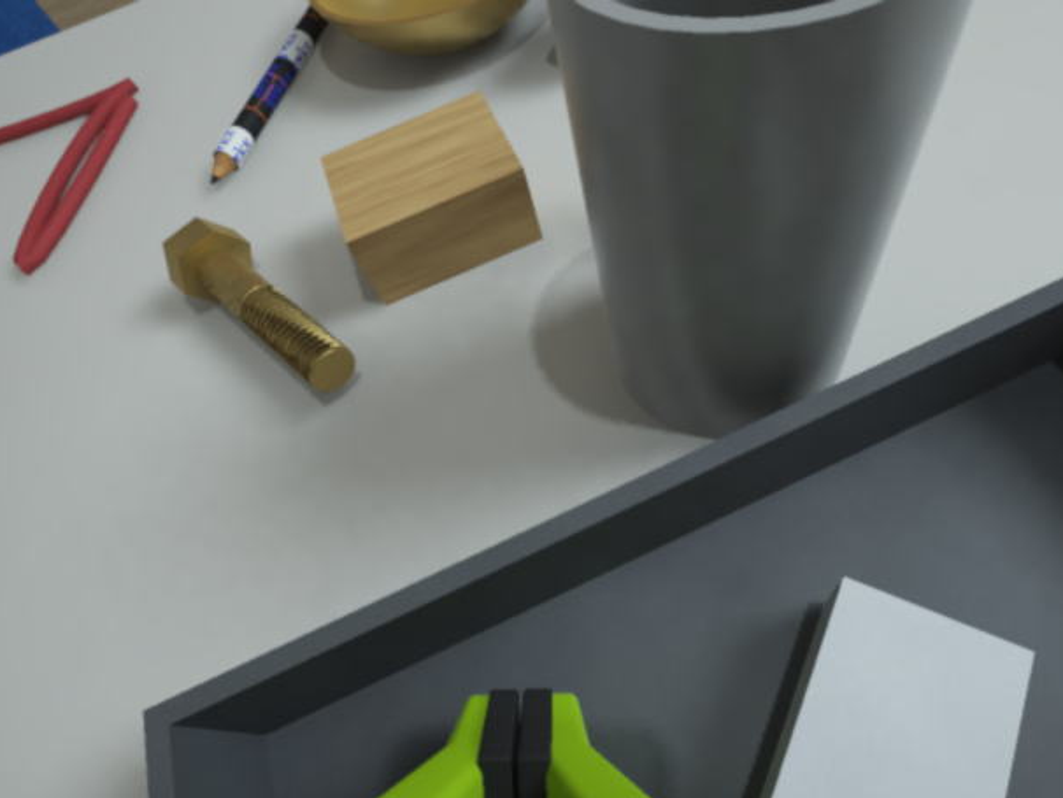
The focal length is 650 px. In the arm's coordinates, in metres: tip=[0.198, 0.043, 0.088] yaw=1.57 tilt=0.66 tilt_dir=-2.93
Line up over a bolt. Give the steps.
Bolt: at (255, 300)
Where the gripper would land if lowered straight down: (534, 728)
Error right in the picture ≈ -0.088 m
Error up in the picture ≈ 0.126 m
Picture right, in the arm's axes = (cos(yaw), sin(yaw)) = (cos(1.57), sin(1.57)) = (0.001, 1.000)
Picture up, in the arm's axes = (-sin(yaw), cos(yaw)) = (-1.000, 0.001)
Move = error right × picture right + error up × picture up = -0.088 × (0.001, 1.000) + 0.126 × (-1.000, 0.001) = (-0.126, -0.088) m
New position = tip + move = (0.198, 0.043) + (-0.126, -0.088) = (0.072, -0.045) m
Length of the move = √((-0.126)² + (-0.088)²) = 0.154 m
Lined up to begin with (within 0.02 m)? 0.154 ≥ 0.02, so no
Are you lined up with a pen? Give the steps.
Pen: at (267, 95)
Where the gripper would land if lowered straight down: (534, 728)
Error right in the picture ≈ -0.118 m
Error up in the picture ≈ 0.254 m
Picture right, in the arm's axes = (cos(yaw), sin(yaw)) = (cos(1.57), sin(1.57)) = (0.001, 1.000)
Picture up, in the arm's axes = (-sin(yaw), cos(yaw)) = (-1.000, 0.001)
Move = error right × picture right + error up × picture up = -0.118 × (0.001, 1.000) + 0.254 × (-1.000, 0.001) = (-0.254, -0.118) m
New position = tip + move = (0.198, 0.043) + (-0.254, -0.118) = (-0.056, -0.075) m
Length of the move = √((-0.254)² + (-0.118)²) = 0.280 m
Lined up (within 0.02 m)? 0.280 ≥ 0.02, so no
